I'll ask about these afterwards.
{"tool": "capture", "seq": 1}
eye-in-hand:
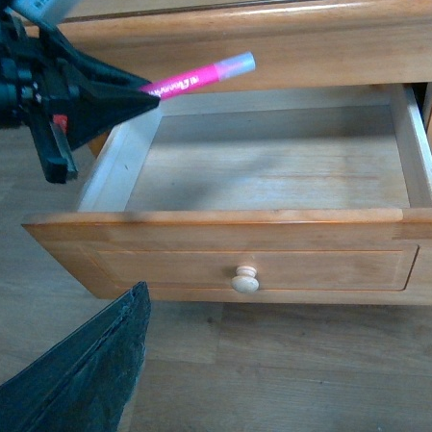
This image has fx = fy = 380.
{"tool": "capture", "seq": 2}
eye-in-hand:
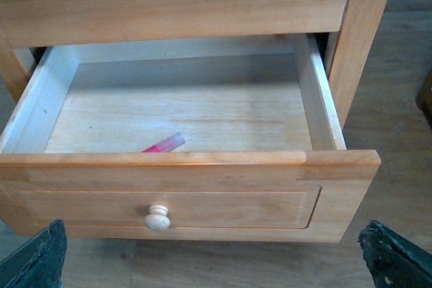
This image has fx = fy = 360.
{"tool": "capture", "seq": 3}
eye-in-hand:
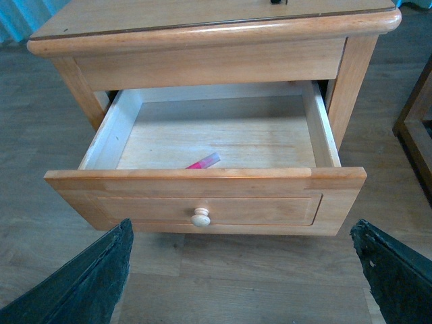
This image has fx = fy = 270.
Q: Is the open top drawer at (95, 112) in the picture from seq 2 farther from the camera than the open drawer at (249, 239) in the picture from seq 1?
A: Yes.
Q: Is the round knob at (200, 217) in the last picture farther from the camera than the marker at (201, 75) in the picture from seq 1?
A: Yes.
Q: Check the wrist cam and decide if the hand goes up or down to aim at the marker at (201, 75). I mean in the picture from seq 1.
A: up
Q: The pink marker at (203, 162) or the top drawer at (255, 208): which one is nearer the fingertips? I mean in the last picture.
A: top drawer
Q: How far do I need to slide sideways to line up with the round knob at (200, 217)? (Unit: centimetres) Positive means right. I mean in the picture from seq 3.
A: -2.9
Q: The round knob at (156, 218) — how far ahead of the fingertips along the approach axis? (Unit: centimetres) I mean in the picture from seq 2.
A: 18.3
